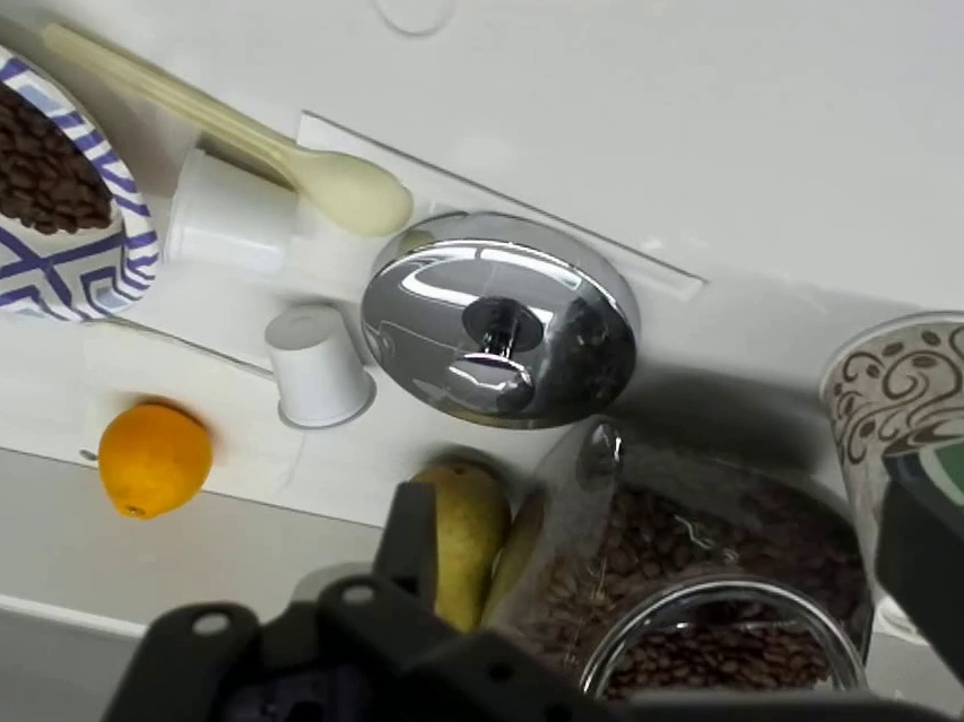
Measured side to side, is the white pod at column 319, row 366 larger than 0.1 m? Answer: Nope.
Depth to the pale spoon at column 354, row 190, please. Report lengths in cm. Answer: 33.5 cm.
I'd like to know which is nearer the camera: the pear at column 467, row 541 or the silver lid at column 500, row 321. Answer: The silver lid.
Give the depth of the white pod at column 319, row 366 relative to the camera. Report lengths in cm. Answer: 38.8 cm.
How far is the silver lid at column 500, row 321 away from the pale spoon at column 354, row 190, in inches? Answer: 3.2 in.
